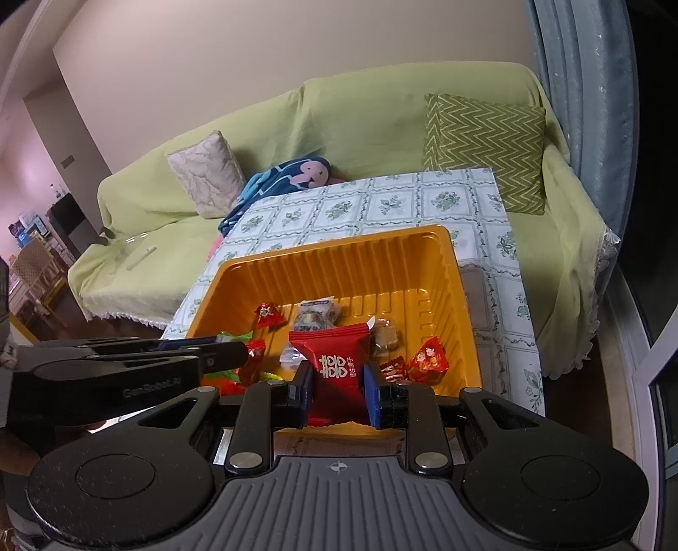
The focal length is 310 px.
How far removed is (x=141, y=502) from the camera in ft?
0.12

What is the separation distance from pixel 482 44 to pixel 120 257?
2.36 metres

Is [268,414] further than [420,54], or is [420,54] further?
[420,54]

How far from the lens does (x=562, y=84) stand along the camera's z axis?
67.6 cm

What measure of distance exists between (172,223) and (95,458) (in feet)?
6.65

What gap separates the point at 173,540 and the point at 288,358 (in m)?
0.28

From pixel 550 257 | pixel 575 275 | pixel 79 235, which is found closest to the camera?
pixel 575 275

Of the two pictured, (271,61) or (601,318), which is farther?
(271,61)

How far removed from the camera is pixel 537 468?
47 millimetres

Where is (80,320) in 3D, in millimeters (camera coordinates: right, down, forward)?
(-2452, 260, 2267)

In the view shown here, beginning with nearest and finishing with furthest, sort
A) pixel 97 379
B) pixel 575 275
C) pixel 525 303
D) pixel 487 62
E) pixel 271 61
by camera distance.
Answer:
pixel 97 379, pixel 525 303, pixel 575 275, pixel 487 62, pixel 271 61

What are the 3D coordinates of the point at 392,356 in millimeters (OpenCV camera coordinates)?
(51, 60, 296)

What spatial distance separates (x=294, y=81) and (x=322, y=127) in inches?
13.48

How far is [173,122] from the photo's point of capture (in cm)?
149.1

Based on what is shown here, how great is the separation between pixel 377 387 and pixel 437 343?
172 mm

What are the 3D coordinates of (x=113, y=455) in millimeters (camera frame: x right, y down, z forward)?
(-48, 35, 48)

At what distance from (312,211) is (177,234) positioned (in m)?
1.37

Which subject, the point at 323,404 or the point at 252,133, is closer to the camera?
the point at 323,404

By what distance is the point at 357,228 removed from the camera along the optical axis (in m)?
0.46

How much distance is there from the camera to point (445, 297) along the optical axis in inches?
10.46

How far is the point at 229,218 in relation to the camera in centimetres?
108.4

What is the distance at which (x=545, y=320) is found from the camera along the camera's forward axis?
0.76 meters

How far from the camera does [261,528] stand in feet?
0.13
